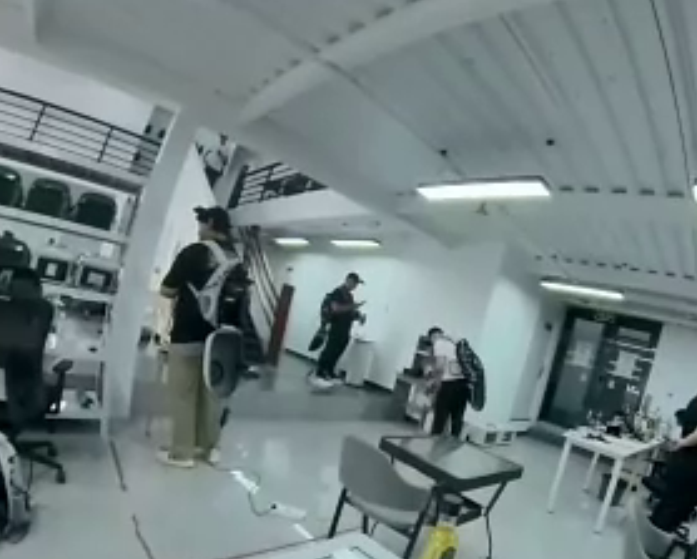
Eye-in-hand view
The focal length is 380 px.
Is the spot at pixel (334, 121) in front of the spot at pixel (560, 327), as seen from the camera? Answer yes or no.
=> yes
Say how far the spot at pixel (507, 287) is from the spot at pixel (404, 116). A rough figure will do. Reply in plain English.
=> Just about 2.7 metres.
the depth at the bottle at (437, 555)? A rough figure will do. Reply in plain English.
=> About 0.5 metres from the camera.
